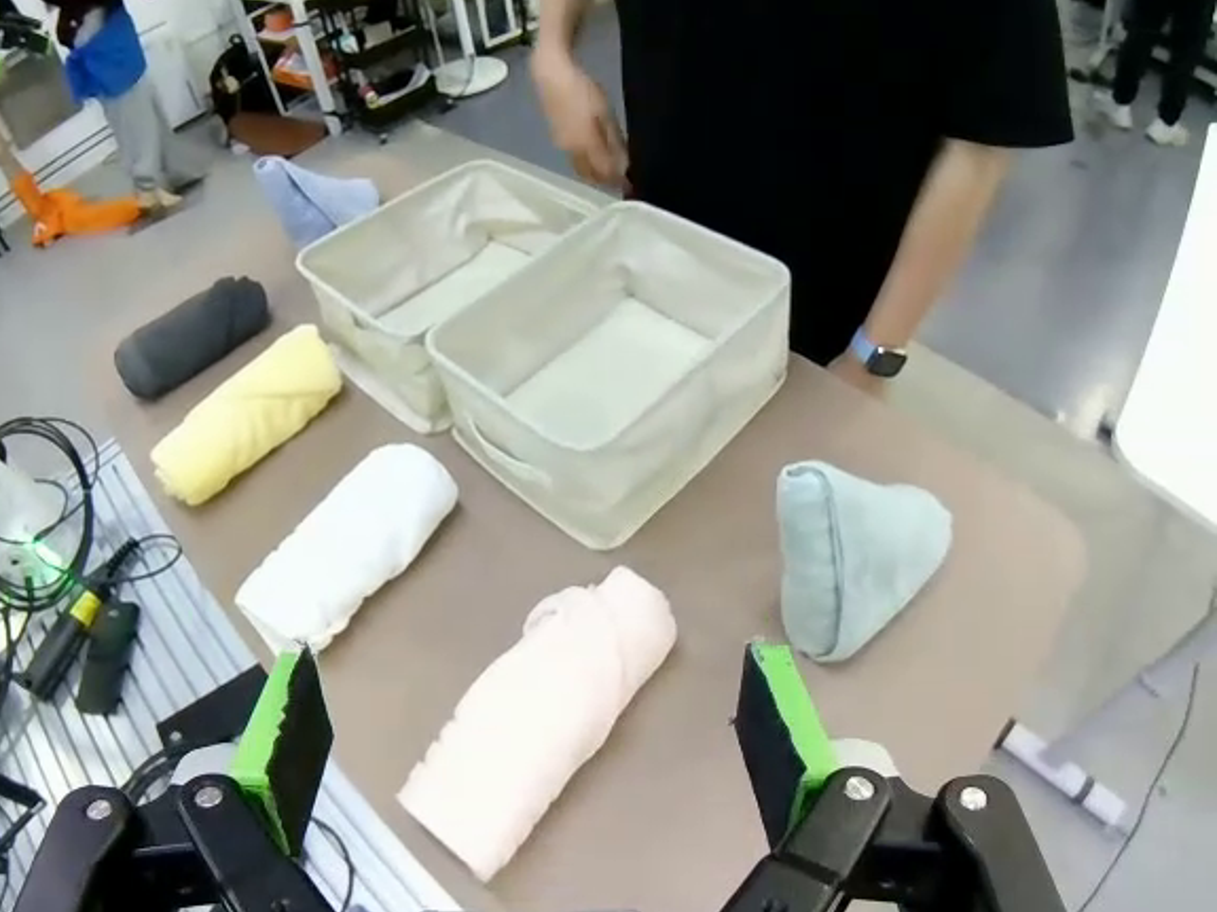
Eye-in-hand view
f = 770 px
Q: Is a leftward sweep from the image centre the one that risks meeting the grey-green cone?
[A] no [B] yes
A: [A]
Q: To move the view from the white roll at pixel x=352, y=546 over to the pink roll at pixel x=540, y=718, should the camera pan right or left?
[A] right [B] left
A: [A]
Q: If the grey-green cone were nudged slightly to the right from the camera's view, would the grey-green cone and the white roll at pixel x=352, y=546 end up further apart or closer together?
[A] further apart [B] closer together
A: [A]
